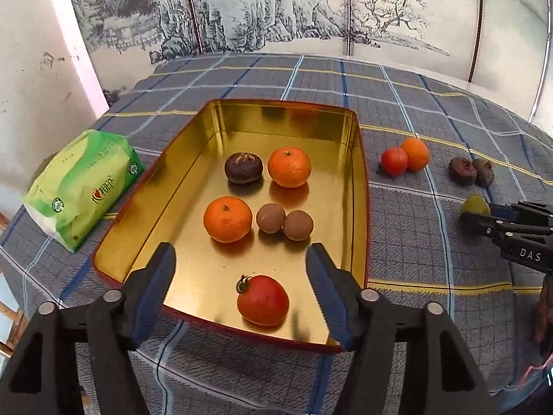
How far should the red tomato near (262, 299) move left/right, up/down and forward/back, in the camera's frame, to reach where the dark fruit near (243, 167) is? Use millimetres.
11 millimetres left, 84 millimetres up, 103 millimetres forward
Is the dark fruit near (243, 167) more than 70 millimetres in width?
No
